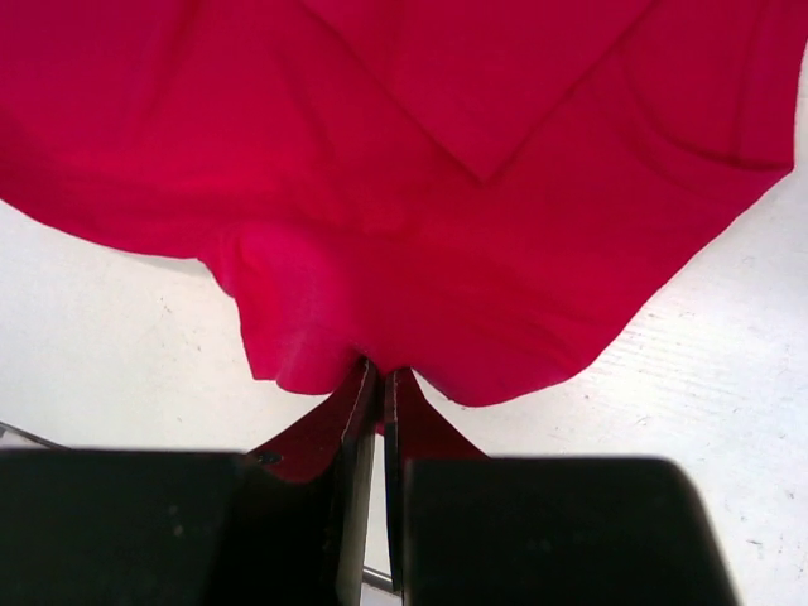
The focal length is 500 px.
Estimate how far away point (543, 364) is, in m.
0.28
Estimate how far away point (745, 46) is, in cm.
21.4
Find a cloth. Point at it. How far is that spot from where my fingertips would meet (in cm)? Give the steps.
Where the fingertips would meet: pixel (383, 365), depth ≈ 14.9 cm
Cloth: pixel (450, 190), depth ≈ 26.4 cm
Ahead = object depth - fingertip depth = 26.4 - 14.9 = 11.5 cm
Right of the fingertips ≈ 3.1 cm
Down from the fingertips ≈ -8.1 cm
Total distance = sqrt(ahead^2 + right^2 + down^2) = sqrt(11.5^2 + 3.1^2 + (-8.1)^2) = 14.4 cm
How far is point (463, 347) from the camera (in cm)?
27.5
